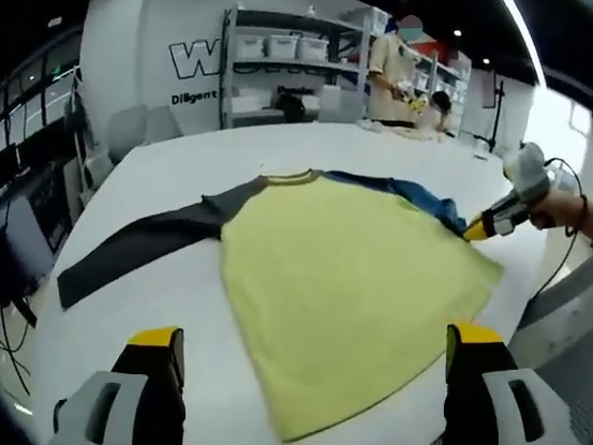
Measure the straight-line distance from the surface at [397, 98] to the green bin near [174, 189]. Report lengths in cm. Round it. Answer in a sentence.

This photo doesn't show any green bin.

Is the surface at [302, 143] or is the surface at [418, 203] the farther one from the camera? Answer in a sentence.

Between the surface at [302, 143] and the surface at [418, 203], the greater distance from the camera belongs to the surface at [302, 143].

